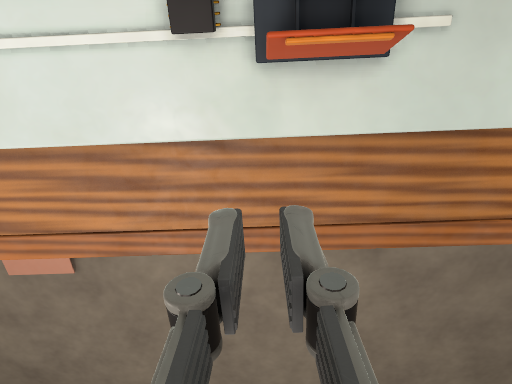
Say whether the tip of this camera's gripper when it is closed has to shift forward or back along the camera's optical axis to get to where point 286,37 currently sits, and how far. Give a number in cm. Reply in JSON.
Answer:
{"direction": "forward", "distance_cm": 18.4}

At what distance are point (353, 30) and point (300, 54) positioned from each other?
76 millimetres

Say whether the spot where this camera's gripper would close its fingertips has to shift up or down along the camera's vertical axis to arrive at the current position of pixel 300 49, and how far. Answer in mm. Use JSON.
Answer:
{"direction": "up", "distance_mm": 172}

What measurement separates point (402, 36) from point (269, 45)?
5.01 inches

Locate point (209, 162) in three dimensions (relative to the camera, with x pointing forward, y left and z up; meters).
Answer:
(0.520, 0.070, 0.045)

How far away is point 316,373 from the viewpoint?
79.77 inches

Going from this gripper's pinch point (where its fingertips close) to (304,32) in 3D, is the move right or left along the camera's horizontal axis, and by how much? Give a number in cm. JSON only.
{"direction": "right", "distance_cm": 4.2}

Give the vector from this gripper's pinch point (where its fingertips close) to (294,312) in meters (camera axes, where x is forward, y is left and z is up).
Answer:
(-0.025, -0.010, -0.015)

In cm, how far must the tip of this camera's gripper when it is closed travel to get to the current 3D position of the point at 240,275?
1.3

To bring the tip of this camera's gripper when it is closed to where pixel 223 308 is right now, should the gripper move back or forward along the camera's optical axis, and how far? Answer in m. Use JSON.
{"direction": "back", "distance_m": 0.026}

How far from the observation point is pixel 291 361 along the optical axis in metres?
1.981

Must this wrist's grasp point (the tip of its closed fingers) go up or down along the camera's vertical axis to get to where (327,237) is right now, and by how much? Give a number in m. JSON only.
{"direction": "down", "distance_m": 0.052}

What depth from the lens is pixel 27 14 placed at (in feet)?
1.336

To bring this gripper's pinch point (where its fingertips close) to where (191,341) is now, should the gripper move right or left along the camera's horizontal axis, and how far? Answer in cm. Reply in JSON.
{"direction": "left", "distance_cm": 1.8}

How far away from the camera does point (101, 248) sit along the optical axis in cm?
59.0

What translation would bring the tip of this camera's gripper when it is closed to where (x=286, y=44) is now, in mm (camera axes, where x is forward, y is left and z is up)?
(189, -26, 162)

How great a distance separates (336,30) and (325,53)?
0.064m

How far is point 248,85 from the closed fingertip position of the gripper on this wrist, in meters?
0.346

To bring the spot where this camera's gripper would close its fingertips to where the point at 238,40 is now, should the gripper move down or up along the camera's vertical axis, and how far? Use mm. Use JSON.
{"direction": "up", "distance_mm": 207}

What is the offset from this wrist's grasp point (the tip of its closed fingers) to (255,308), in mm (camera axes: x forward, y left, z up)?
(1661, 5, -584)
